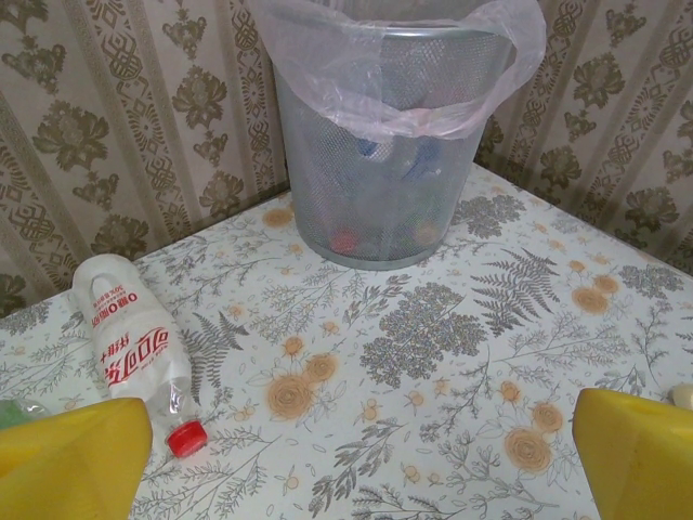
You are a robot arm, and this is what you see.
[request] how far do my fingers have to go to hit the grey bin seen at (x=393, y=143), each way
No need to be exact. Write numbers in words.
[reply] Right four centimetres, up zero centimetres and forward thirty-two centimetres
